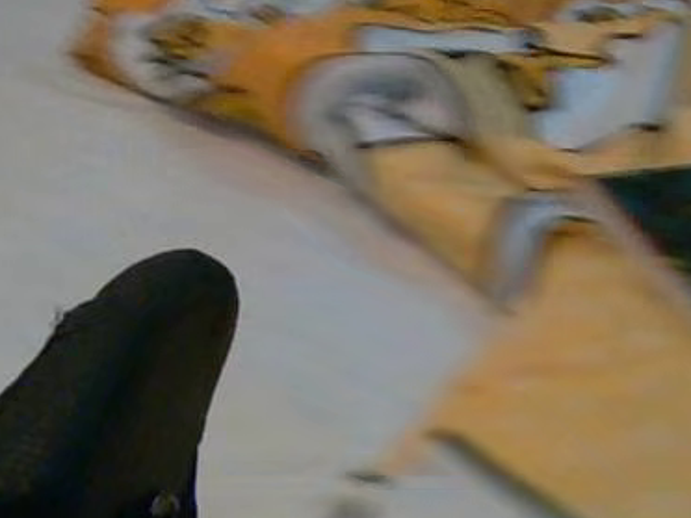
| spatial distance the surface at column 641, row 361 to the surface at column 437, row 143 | 183 millimetres |
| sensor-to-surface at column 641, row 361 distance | 290 millimetres |
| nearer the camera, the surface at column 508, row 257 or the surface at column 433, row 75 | the surface at column 508, row 257 |
